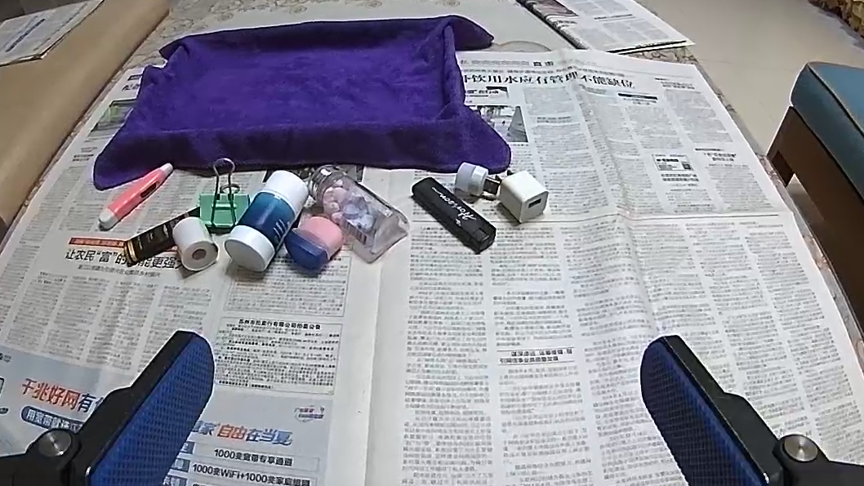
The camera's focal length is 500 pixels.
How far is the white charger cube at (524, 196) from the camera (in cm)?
39.4
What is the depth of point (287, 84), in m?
0.526
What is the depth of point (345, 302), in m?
0.338
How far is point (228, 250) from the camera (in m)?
0.345
